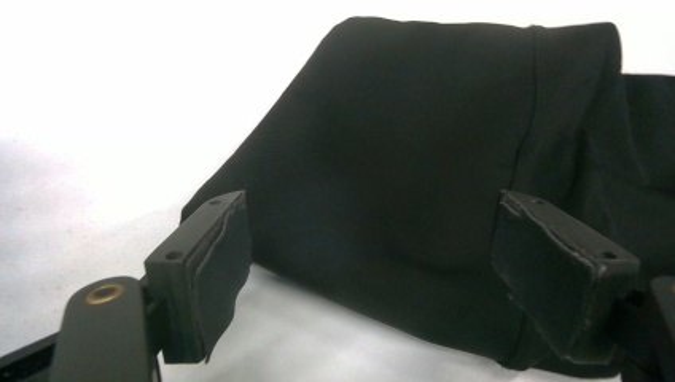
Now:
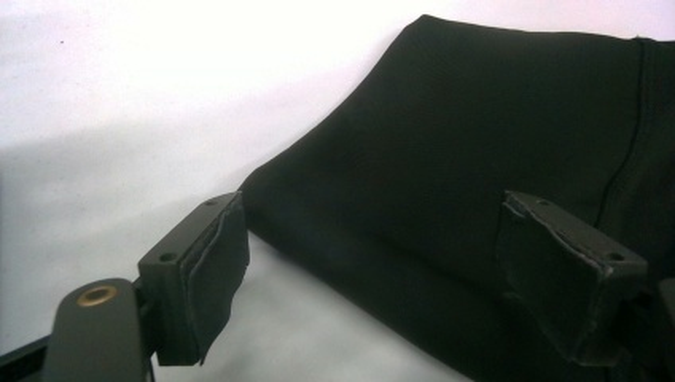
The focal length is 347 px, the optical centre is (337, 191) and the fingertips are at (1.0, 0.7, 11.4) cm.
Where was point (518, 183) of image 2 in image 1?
[447, 157]
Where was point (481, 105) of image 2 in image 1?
[407, 95]
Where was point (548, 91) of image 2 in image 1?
[463, 78]
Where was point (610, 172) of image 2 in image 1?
[518, 140]
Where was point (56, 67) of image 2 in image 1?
out of view
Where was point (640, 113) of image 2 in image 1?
[537, 89]
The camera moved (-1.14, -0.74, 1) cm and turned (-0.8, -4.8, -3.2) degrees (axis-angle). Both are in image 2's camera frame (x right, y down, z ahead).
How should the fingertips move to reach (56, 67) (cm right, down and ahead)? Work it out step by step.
Match in image 1: out of view, so can't triangulate
Depth by eye: about 14.5 cm
Right of the camera: about -11.9 cm
Down from the camera: about -5.2 cm
Offset = (right, down, depth) - fingertips = (-11.9, -5.2, 14.5) - (1.0, 0.7, 11.4) = (-12.9, -5.9, 3.1) cm
Between the fingers? no
